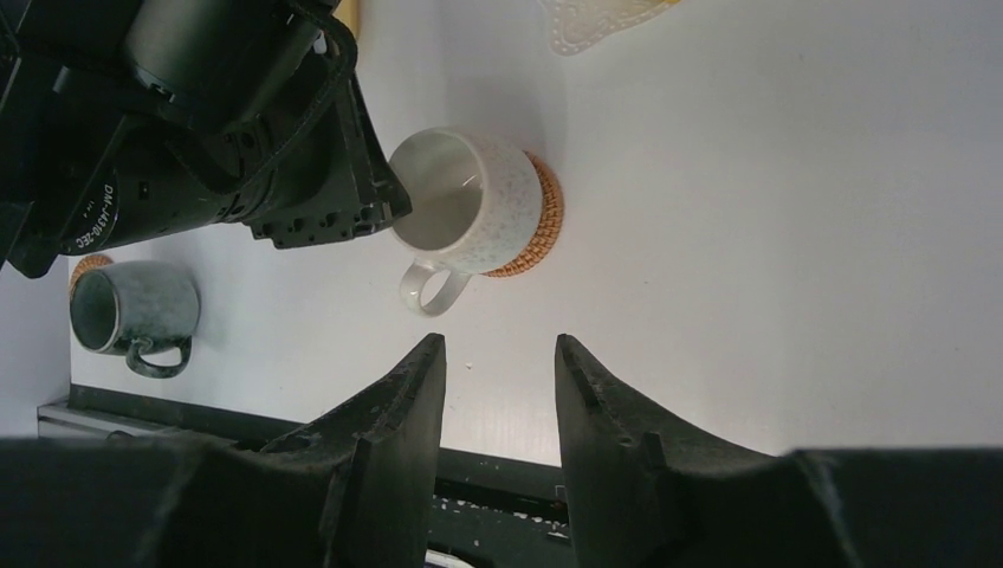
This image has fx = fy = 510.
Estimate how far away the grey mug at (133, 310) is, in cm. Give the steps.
Physical size ≈ 9.4 cm
Opposite edges: (123, 355), (145, 261)
Size in pixels = √((145 − 123)² + (355 − 261)²) = 97 px
Depth = focal length × physical size / size in pixels = 510 × 9.4 / 97 = 49.4 cm
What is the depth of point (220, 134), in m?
0.180
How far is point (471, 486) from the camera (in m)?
0.414
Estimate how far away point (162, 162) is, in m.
0.162
